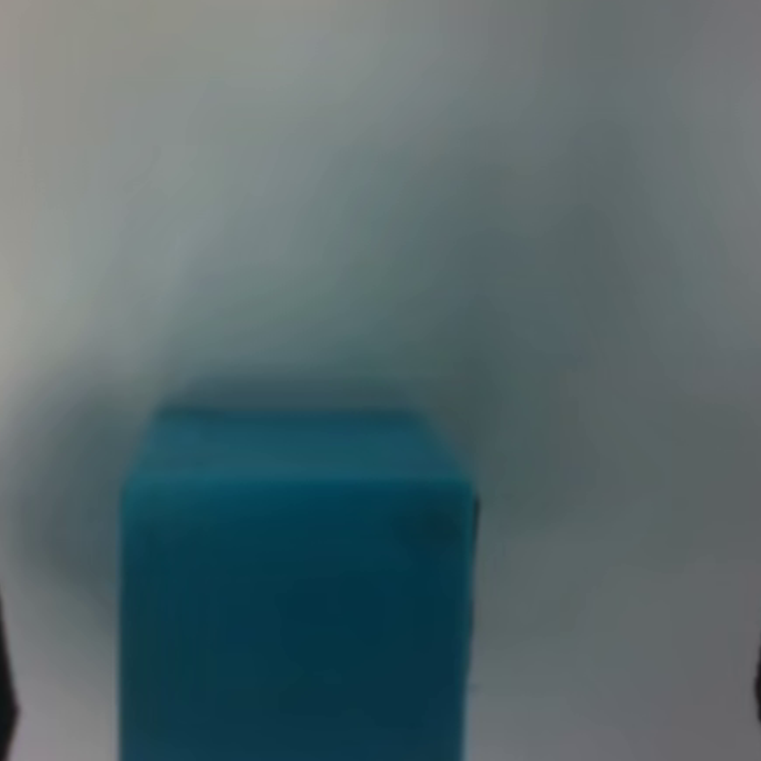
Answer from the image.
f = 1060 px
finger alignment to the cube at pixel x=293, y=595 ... 0.8 centimetres to the left / 0.5 centimetres up
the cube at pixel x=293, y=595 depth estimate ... 11.4 centimetres
